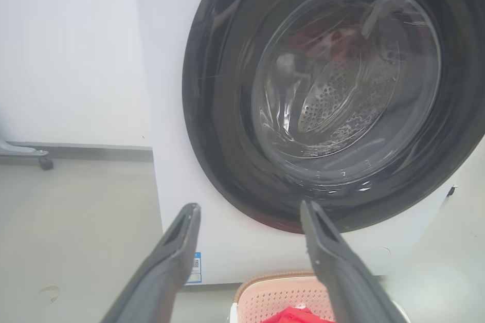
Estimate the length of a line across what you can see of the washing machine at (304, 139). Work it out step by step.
True size ≈ 53.3 cm
Opposite edges: (154, 139), (480, 139)
Size in the image = 480 - 154 = 326 px
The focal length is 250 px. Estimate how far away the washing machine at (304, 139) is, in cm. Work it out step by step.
Depth = focal length × true size / size in the image = 250 × 53.3 / 326 = 40.9 cm
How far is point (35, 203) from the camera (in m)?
0.863
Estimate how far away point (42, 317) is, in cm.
54.4
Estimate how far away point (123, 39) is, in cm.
86.5
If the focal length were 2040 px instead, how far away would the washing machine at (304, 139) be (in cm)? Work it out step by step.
Depth = focal length × true size / size in the image = 2040 × 53.3 / 326 = 333.5 cm
